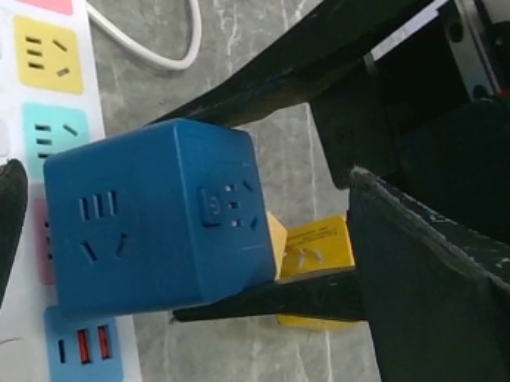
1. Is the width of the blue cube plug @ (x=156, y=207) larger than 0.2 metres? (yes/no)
no
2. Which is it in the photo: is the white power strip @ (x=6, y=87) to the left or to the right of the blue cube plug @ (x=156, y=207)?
left
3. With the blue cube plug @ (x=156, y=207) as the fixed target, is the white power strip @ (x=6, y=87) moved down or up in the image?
down
